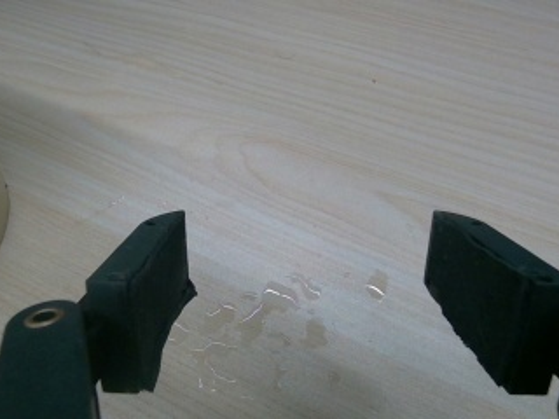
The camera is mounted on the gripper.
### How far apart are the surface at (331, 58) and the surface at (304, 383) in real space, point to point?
~19.2 centimeters

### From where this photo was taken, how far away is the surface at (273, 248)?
~15.4 centimeters

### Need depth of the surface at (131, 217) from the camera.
~16.0 centimeters

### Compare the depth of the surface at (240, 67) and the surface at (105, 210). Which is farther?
the surface at (240, 67)

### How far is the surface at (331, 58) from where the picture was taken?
~23.9 centimeters

